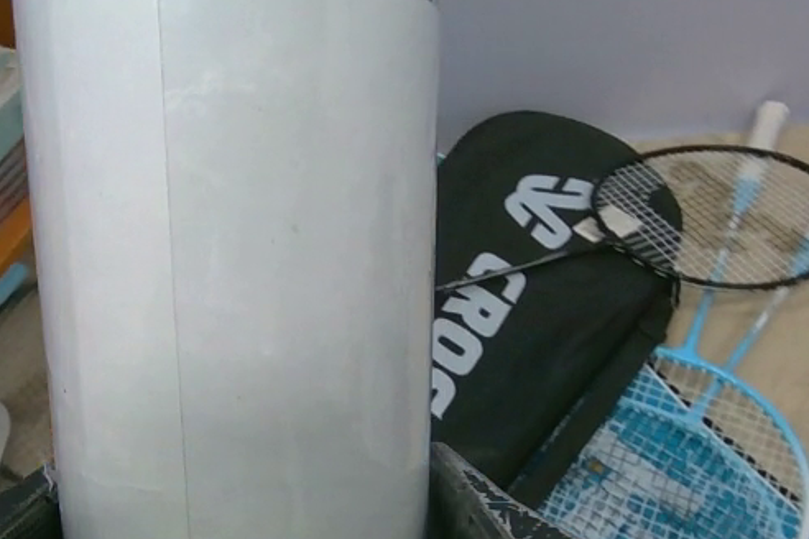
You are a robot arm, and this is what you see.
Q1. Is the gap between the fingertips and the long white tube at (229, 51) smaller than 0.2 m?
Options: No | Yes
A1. Yes

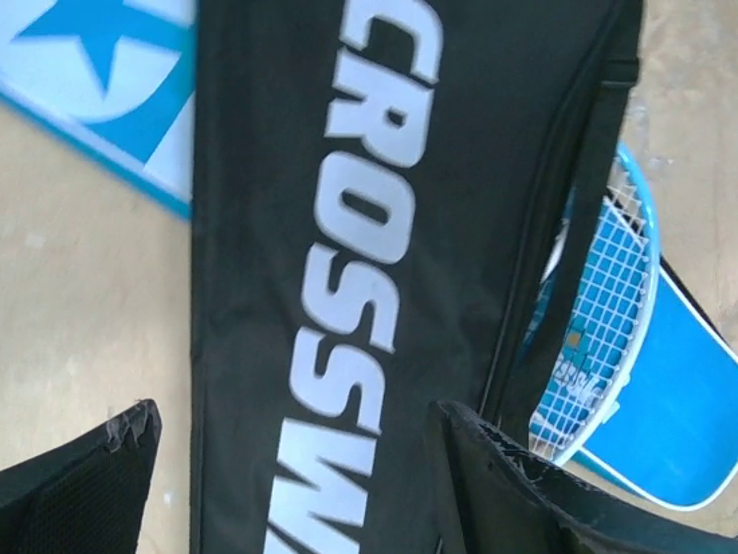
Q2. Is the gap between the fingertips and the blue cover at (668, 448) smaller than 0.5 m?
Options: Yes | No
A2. Yes

